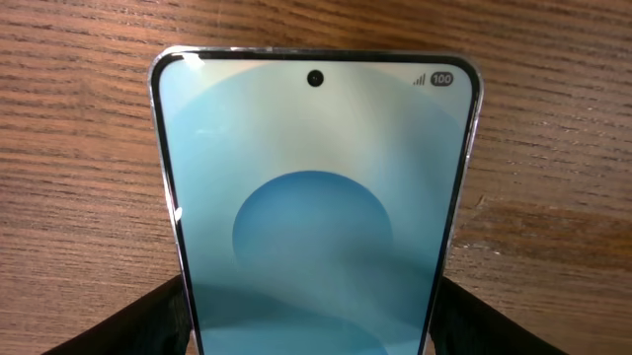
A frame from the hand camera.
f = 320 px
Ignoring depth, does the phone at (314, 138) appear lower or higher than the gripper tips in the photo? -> Higher
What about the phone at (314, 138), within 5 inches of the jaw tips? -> Yep
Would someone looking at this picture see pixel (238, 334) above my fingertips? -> Nope
